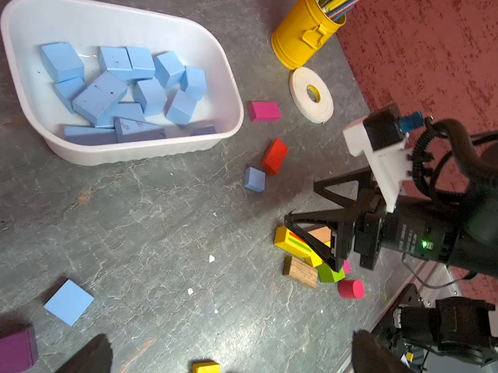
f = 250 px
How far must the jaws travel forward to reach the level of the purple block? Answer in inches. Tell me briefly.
2.4 inches more.
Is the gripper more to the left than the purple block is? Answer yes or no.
no
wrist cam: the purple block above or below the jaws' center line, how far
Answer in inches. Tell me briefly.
Moving 3.9 inches down aligns it.
